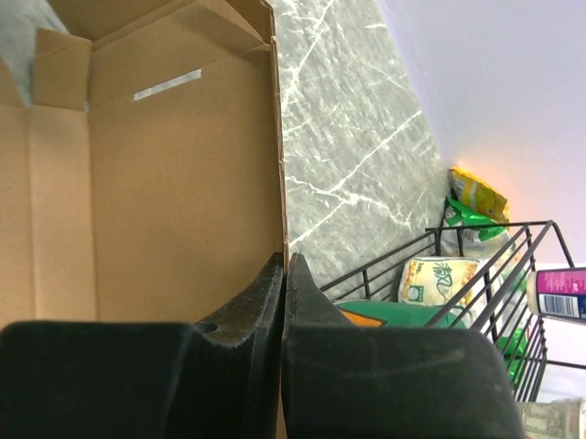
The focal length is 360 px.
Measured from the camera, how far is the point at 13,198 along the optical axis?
0.180 metres

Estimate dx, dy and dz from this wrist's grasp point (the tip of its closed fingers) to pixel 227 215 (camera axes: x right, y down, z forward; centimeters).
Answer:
(-2.7, -1.9, 1.4)

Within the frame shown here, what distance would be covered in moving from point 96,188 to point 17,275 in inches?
2.25

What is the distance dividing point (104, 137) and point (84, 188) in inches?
1.23

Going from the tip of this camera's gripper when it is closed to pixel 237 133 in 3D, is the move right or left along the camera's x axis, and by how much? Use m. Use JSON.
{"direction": "left", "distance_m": 0.023}

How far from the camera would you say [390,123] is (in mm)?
511

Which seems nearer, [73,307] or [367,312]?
[73,307]

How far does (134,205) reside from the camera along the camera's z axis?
0.187 metres

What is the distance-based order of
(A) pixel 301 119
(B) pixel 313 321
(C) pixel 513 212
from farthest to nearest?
(C) pixel 513 212
(A) pixel 301 119
(B) pixel 313 321

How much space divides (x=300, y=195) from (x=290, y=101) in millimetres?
94

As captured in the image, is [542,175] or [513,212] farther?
[513,212]

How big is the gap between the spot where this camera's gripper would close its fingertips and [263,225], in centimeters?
2.0

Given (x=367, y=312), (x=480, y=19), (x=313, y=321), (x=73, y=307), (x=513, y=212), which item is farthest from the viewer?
(x=513, y=212)

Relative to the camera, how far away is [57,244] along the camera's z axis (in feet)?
0.626

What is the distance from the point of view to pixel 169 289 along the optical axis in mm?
176

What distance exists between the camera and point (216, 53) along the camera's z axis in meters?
0.166

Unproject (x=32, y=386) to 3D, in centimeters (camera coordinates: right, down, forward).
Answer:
(-2.3, 1.5, 3.1)

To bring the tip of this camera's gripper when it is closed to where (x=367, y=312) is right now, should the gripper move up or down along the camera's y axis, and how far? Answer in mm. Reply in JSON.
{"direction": "down", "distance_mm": 58}

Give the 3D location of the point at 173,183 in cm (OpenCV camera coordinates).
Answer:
(-6.2, -1.7, 17.7)

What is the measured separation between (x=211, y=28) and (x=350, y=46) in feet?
1.075

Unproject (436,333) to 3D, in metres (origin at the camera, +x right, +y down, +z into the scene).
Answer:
(0.013, 0.011, 0.034)

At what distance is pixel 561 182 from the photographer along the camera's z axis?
0.586 metres

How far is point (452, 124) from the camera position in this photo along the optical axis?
2.007ft

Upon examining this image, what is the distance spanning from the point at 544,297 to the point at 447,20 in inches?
15.33

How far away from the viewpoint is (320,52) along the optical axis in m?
0.401

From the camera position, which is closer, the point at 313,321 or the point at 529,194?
the point at 313,321

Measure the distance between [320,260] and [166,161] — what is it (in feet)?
0.719
